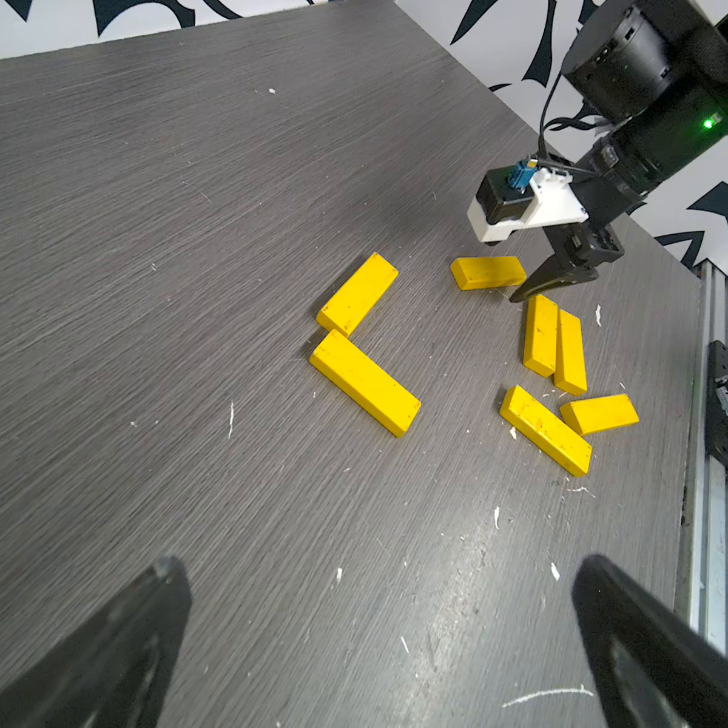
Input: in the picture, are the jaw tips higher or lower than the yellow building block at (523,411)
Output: Lower
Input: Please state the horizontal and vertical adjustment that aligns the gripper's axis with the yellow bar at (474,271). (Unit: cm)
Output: 10.6 centimetres right / 3.3 centimetres down
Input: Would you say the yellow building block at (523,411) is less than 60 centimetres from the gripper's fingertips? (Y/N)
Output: Y
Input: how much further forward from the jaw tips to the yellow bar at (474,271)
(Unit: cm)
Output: About 34.8 centimetres
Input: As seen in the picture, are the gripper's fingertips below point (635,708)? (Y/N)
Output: N
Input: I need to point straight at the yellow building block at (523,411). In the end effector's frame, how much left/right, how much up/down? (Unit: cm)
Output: 13.3 centimetres right / 11.7 centimetres down
